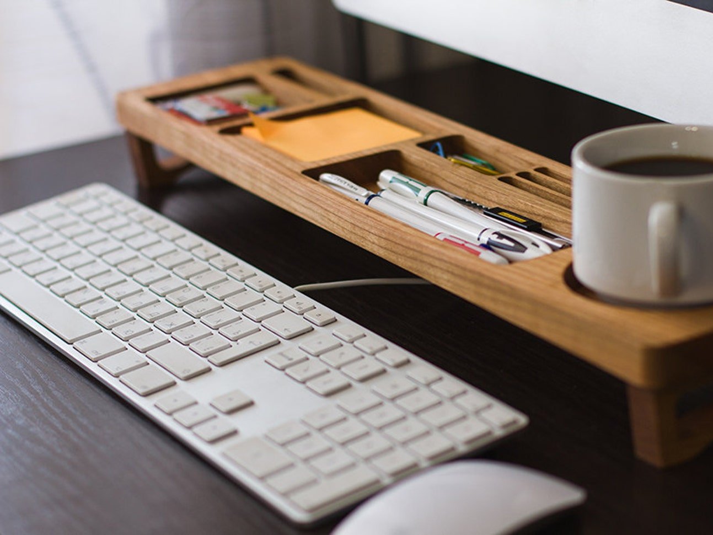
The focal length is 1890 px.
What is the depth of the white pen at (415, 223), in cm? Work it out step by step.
Edge pixels: (320, 175), (507, 263)
Real size across the view: about 10.5 cm
Apparent size = sqrt((507 - 320)^2 + (263 - 175)^2) = 207 px
Depth = focal length * real size / apparent size = 1890 * 10.5 / 207 = 95.9 cm
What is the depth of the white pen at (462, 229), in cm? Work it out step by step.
Edge pixels: (384, 188), (534, 258)
Real size across the view: about 8.0 cm
Apparent size = sqrt((534 - 384)^2 + (258 - 188)^2) = 166 px
Depth = focal length * real size / apparent size = 1890 * 8.0 / 166 = 91.1 cm
